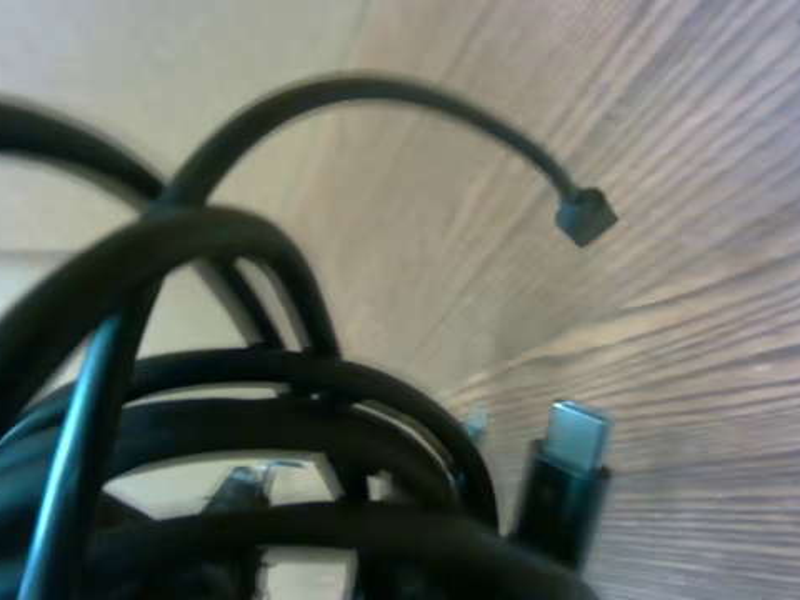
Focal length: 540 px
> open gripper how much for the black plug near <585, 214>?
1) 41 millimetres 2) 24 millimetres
2
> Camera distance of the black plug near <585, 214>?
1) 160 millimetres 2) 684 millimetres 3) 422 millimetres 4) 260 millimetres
4
